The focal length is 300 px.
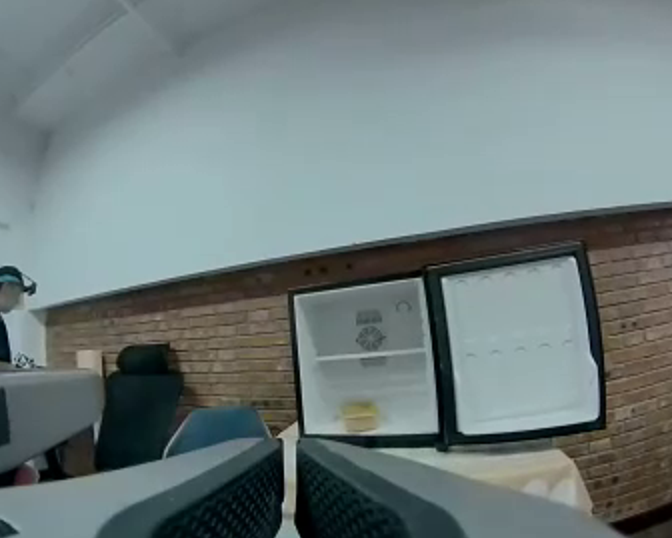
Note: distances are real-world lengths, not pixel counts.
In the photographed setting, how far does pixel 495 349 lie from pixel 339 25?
175.9cm

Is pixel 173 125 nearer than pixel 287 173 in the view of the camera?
No

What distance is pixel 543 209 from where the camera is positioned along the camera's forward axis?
1.100 meters

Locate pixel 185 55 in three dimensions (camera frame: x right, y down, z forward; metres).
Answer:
(-0.994, -1.526, 1.733)

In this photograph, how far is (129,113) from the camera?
176.1 centimetres

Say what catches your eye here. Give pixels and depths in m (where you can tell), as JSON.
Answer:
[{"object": "fridge", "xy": [369, 353], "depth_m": 1.045}, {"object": "brick wall", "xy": [659, 333]}]

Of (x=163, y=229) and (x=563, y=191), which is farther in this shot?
(x=163, y=229)

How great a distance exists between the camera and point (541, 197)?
110.9cm

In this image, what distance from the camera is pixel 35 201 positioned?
6.328 feet

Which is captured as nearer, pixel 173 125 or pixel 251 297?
pixel 251 297

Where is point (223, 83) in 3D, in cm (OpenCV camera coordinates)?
(-63.2, -111.6, 157.7)

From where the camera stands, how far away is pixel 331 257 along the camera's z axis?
1385 mm

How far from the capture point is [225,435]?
1.035 m

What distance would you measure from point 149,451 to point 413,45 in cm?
234.1

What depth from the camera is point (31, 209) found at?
6.191 ft

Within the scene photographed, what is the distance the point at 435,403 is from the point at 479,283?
339 millimetres

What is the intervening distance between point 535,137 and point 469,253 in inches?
22.66

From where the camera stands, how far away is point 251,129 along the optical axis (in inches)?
57.38
